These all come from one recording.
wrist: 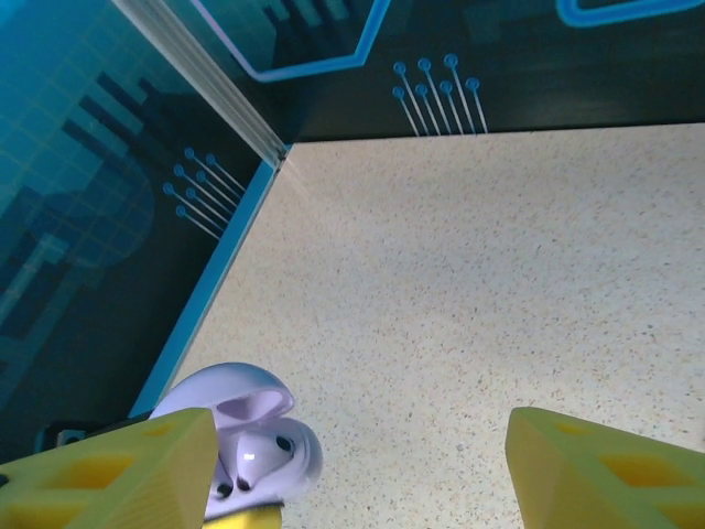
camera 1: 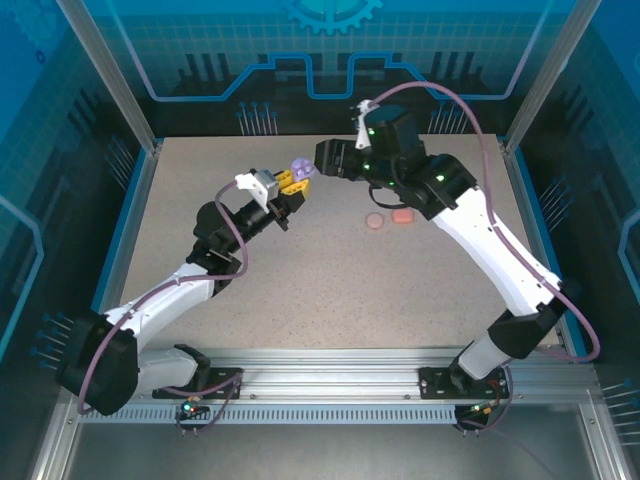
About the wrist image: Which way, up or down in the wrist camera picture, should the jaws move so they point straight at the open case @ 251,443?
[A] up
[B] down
B
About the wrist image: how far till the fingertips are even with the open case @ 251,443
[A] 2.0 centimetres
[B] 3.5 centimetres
A
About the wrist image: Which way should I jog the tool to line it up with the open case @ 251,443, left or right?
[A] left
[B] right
A
